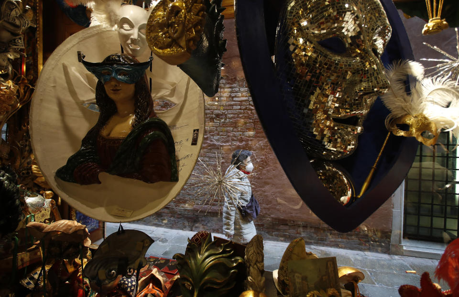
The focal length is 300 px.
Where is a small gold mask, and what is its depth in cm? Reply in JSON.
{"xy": [415, 128], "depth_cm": 78.2}
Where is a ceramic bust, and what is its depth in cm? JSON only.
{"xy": [123, 128], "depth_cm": 91.1}
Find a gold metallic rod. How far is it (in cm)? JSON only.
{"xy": [373, 168], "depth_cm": 83.1}
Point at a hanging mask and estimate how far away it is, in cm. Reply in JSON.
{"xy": [116, 69], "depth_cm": 85.4}
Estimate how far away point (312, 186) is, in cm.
67.2
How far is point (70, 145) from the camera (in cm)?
100.2
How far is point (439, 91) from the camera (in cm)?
82.5
